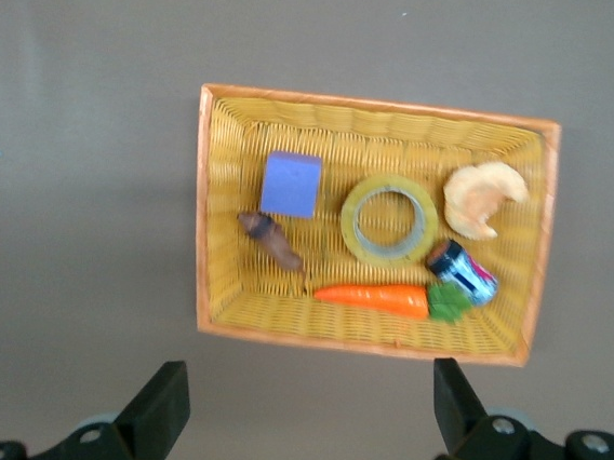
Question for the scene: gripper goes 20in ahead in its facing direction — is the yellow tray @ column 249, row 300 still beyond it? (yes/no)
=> No.
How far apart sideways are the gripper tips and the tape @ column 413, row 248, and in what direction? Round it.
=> 4in to the right to line up with the tape.
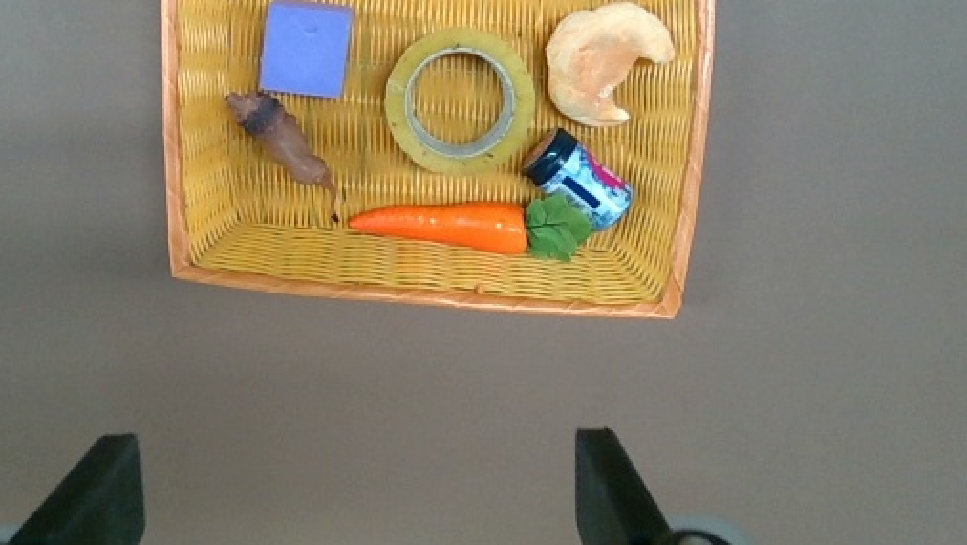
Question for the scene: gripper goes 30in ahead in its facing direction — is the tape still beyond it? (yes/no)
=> No.
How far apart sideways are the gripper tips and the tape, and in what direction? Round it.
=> 4in to the right to line up with the tape.
